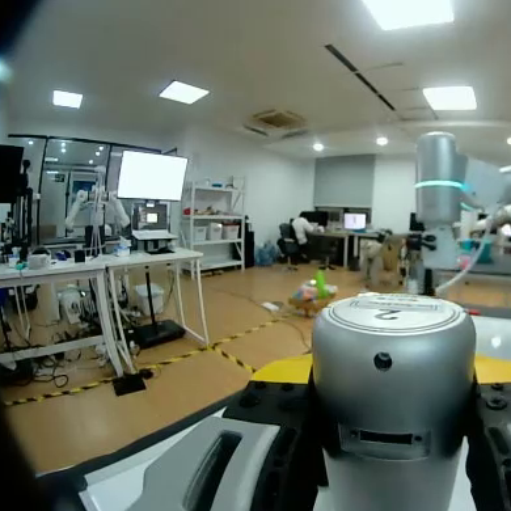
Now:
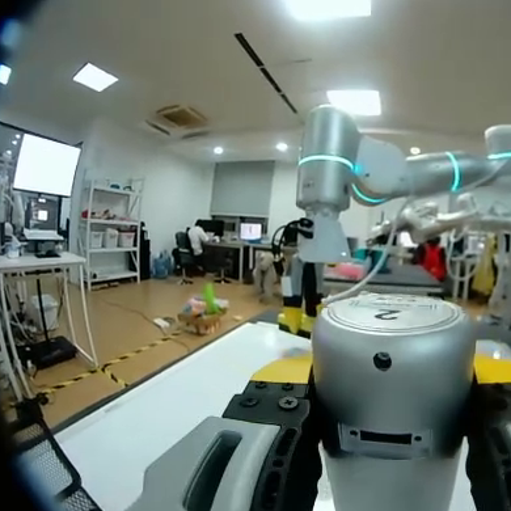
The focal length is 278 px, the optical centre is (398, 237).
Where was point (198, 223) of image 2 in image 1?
[302, 214]
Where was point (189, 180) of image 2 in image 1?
[290, 175]
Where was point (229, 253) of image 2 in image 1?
[334, 242]
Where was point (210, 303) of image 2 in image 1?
[320, 289]
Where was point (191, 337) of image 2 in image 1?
[301, 319]
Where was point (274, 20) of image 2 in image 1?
[361, 30]
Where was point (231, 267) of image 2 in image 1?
[335, 255]
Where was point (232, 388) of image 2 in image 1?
hidden
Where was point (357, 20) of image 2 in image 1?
[442, 26]
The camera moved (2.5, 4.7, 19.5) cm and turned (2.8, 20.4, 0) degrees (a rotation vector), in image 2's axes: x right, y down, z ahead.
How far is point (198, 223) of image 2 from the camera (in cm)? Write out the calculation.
In image 1: (302, 214)
Lens distortion: too large to triangulate
Estimated depth ≈ 418.2 cm
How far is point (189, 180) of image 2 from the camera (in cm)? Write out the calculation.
In image 1: (290, 175)
Lens distortion: too large to triangulate
Estimated depth ≈ 413.5 cm
